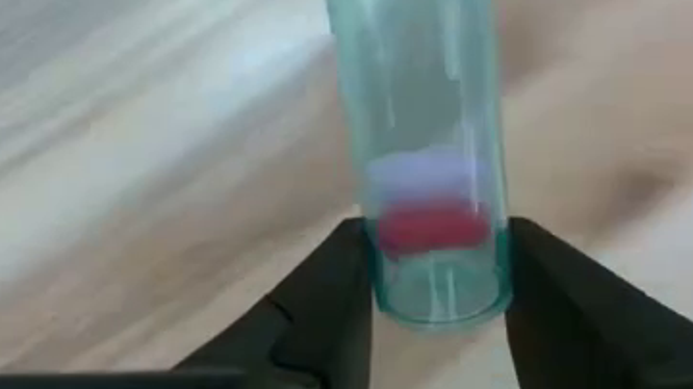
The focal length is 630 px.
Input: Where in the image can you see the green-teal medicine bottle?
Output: (416, 99)
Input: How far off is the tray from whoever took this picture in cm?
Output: Not found.
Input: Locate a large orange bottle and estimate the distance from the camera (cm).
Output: No large orange bottle in this image.
